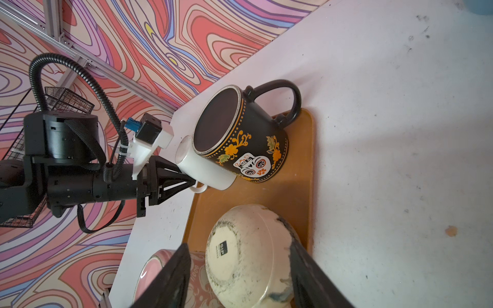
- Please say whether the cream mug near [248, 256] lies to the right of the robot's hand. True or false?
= True
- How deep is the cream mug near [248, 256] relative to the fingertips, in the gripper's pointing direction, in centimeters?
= 3.5
